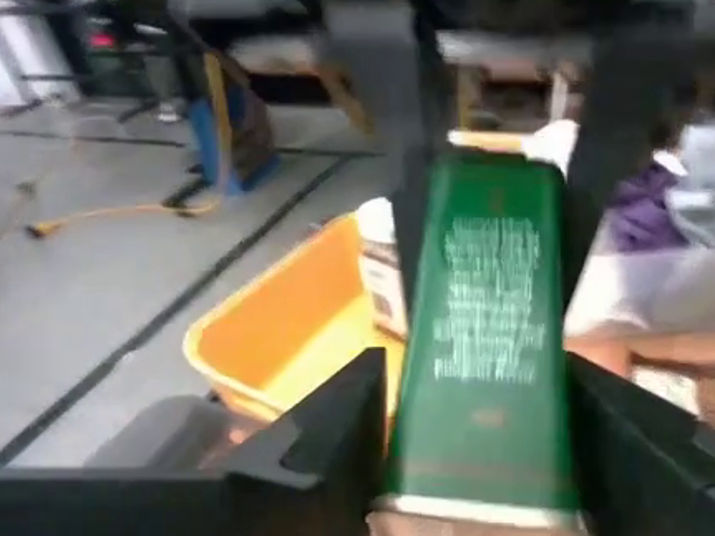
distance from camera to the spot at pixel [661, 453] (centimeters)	6
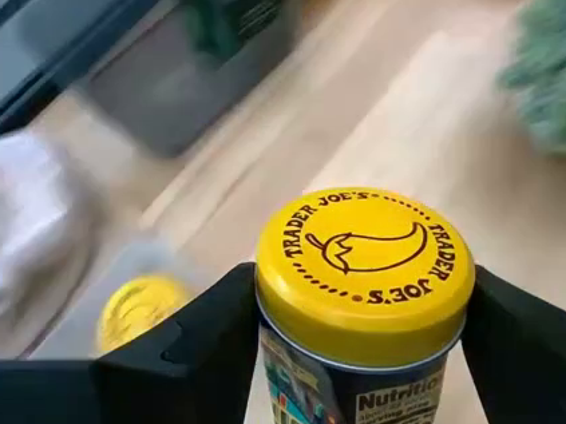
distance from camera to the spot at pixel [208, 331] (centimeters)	7
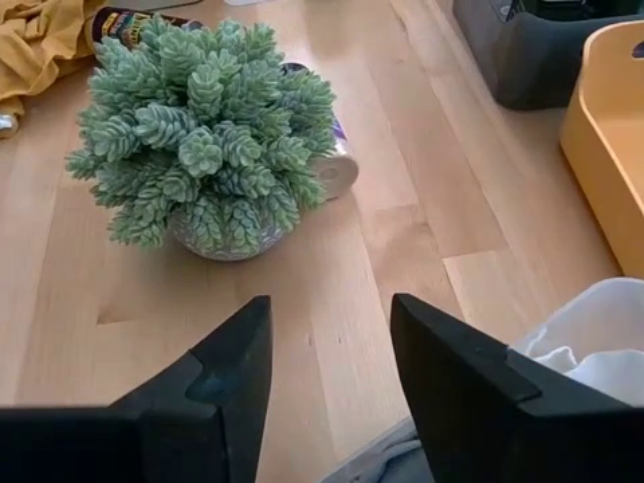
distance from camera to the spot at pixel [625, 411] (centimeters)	4
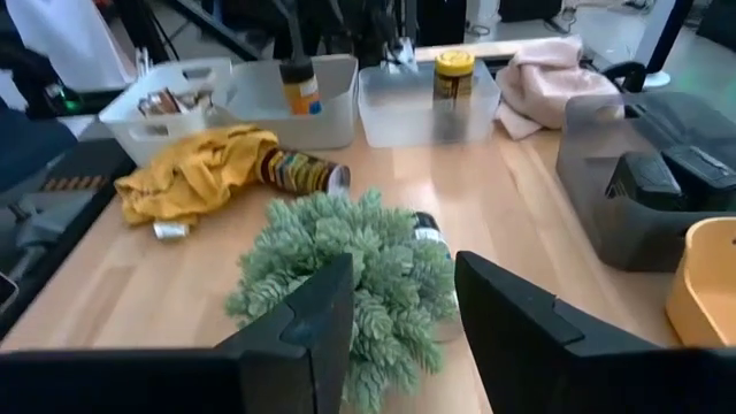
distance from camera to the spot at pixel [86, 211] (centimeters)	48
